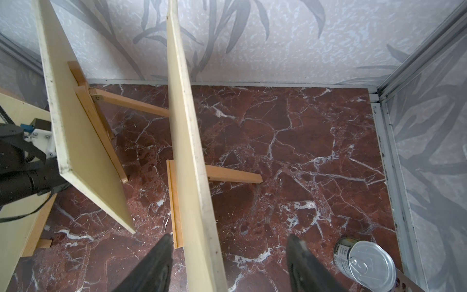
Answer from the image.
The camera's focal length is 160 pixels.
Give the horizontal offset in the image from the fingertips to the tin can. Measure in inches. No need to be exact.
10 in right

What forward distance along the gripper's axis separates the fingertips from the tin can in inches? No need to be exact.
5 in

